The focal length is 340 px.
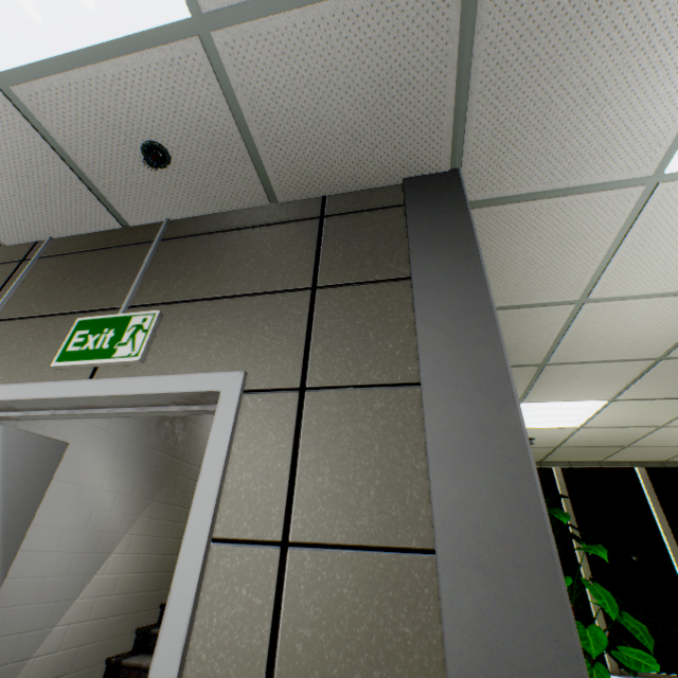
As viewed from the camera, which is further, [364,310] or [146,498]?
[146,498]

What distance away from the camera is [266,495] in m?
1.09

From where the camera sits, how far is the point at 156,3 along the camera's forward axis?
1268 mm

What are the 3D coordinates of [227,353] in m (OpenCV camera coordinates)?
(-0.47, 0.06, 1.44)

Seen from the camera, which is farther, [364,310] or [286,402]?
[364,310]

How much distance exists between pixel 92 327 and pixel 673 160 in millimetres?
2954

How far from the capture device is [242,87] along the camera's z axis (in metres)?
1.48

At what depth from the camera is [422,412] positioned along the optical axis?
3.72 ft

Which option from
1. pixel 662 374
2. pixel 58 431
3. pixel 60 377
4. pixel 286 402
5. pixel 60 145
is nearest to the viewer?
pixel 286 402

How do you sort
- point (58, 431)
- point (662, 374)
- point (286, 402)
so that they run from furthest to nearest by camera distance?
point (662, 374)
point (58, 431)
point (286, 402)

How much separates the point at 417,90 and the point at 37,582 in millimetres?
4113

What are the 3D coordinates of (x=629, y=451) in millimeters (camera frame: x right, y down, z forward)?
(4859, 1885, 5664)

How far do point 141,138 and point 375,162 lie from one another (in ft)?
3.86

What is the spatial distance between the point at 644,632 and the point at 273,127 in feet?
22.4

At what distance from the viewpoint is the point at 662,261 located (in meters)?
2.19

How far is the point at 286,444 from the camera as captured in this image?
117cm

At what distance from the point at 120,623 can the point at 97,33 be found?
455cm

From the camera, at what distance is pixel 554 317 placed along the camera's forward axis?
273 cm

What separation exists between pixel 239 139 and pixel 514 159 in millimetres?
1364

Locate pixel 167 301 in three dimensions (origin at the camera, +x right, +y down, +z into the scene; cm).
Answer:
(-86, -19, 170)

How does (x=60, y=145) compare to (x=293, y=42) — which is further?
(x=60, y=145)

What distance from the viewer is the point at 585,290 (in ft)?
8.13

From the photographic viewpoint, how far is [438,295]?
4.41ft
